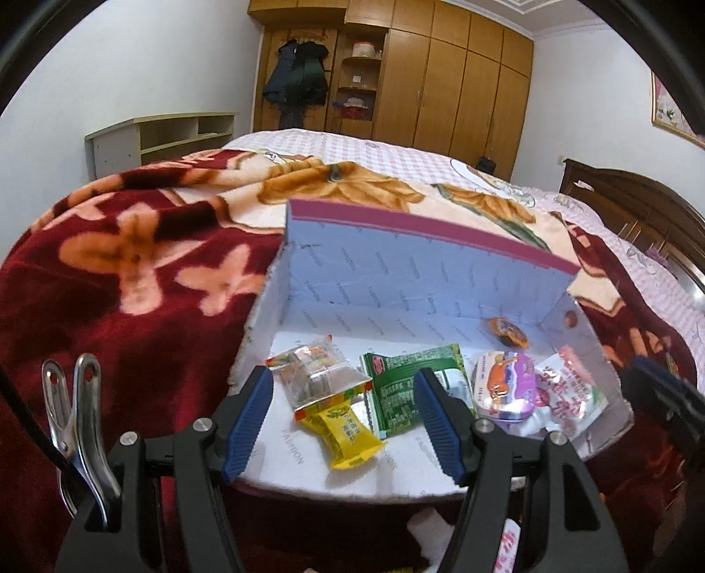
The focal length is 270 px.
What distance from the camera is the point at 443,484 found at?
0.122 m

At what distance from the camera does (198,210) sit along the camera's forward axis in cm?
27.6

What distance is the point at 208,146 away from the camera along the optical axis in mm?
1434

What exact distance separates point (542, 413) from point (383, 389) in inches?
4.85

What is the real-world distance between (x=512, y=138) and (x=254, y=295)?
10.452 feet

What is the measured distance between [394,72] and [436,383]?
286.1 cm

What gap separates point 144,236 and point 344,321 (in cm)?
21.9

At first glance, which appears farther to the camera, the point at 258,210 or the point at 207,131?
the point at 207,131

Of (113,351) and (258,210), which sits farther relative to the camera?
(258,210)

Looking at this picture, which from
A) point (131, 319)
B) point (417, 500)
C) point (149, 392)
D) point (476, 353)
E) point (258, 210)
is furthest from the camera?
point (258, 210)

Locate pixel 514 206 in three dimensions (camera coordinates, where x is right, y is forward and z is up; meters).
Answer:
(0.468, 0.586, 0.256)

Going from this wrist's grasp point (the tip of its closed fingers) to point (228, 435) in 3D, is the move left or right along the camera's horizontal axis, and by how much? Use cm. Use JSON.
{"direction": "left", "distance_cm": 3.3}

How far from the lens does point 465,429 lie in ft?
0.236

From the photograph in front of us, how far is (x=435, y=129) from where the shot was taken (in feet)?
7.161

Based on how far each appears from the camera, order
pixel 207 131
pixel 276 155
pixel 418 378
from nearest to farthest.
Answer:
pixel 418 378, pixel 276 155, pixel 207 131

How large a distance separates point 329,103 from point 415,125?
106.2cm

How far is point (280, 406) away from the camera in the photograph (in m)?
0.152

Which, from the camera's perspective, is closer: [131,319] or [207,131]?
[131,319]

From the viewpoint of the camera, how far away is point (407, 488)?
0.120 meters

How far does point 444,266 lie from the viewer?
8.05 inches

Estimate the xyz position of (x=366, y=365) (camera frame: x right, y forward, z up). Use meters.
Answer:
(0.017, 0.174, -0.042)

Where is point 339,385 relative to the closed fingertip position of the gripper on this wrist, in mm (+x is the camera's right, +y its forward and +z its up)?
(0, 20, -14)

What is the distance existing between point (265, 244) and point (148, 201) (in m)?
0.161

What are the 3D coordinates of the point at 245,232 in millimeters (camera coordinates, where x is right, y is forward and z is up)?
(-118, 313, 85)

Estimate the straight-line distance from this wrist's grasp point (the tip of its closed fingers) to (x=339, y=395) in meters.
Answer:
0.027

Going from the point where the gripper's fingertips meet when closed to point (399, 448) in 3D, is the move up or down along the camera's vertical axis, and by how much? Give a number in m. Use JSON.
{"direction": "down", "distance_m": 0.052}

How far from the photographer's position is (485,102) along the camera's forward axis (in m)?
1.896
